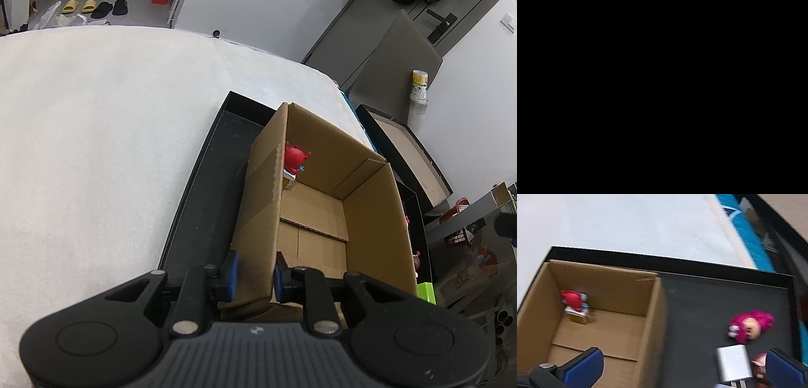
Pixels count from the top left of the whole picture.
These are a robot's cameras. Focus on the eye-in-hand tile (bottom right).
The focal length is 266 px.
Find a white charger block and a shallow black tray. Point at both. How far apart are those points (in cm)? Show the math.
White charger block: pixel (733, 363), depth ≈ 33.2 cm
Shallow black tray: pixel (705, 308), depth ≈ 39.9 cm
Gap across the image ≈ 7.5 cm
Depth gap = 39.9 − 33.2 = 6.7 cm
Straight-line distance = √(gap across the image² + depth gap²) = √(7.5² + 6.7²) = 10.1 cm
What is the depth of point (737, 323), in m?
0.354
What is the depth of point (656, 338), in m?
0.290
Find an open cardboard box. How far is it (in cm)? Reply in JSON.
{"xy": [605, 308], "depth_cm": 36.8}
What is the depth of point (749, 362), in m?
0.353
